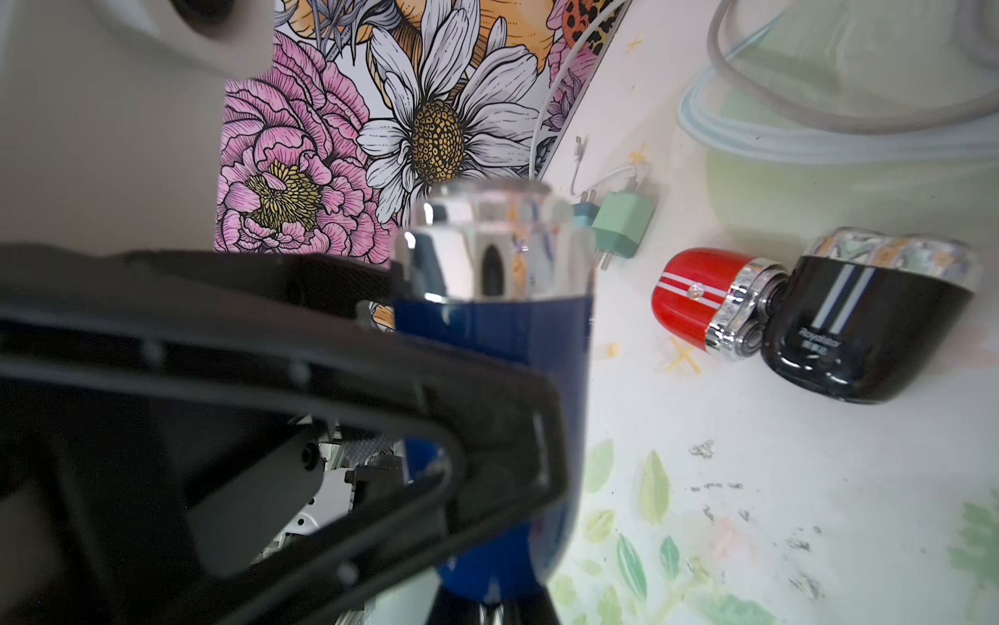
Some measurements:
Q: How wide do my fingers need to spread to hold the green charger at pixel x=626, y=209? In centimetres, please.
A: About 4.4 cm across.
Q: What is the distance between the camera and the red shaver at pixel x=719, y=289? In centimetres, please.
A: The camera is 20.1 cm from the red shaver at pixel x=719, y=289.
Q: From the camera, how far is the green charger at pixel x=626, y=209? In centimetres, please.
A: Estimated at 29.2 cm.
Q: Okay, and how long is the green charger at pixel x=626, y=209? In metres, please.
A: I'd guess 0.069 m.
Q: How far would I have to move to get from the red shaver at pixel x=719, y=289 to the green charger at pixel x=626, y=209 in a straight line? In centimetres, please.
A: Around 11.7 cm.
